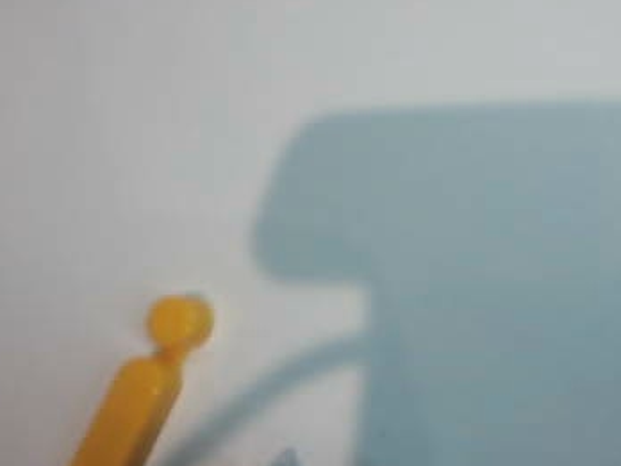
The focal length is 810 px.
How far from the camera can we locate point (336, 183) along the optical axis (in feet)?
0.326

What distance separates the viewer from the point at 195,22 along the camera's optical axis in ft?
0.353

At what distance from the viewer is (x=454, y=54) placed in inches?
3.81

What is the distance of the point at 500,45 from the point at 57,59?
0.059 metres

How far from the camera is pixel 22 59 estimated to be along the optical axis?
0.376ft

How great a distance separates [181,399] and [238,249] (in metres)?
0.019

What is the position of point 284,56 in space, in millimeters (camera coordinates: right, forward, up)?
(-3, 103, 22)

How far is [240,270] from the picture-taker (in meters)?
0.102

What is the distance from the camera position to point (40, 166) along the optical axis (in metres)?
0.112

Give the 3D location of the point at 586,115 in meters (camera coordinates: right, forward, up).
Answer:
(0.032, 0.091, 0.014)

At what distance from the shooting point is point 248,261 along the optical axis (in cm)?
10.2

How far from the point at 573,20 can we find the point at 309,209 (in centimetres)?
3.9

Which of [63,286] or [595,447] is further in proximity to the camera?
[63,286]

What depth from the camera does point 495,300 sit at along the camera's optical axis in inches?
3.62

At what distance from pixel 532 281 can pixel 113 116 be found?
5.8cm

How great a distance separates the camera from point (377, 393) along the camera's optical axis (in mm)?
95

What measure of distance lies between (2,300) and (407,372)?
2.11 inches

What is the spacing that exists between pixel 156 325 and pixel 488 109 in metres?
0.048

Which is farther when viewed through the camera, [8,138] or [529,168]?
[8,138]

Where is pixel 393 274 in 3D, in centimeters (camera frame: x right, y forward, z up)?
(1.0, 9.6, -0.5)
